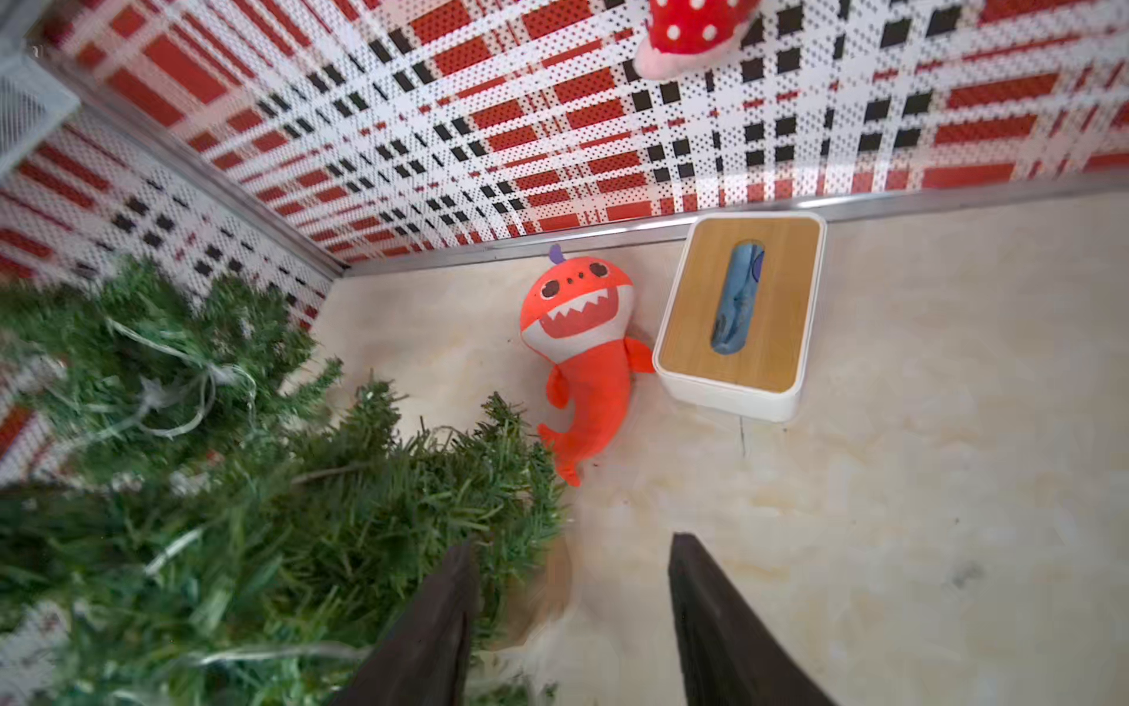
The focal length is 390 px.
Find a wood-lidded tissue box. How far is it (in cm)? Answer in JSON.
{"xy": [740, 318], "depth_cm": 35.5}
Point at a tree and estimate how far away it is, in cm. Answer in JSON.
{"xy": [306, 519], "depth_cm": 17.2}
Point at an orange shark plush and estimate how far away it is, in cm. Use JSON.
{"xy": [581, 349], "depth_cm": 39.2}
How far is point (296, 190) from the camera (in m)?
0.664
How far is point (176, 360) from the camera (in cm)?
37.1
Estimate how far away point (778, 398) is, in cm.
32.0
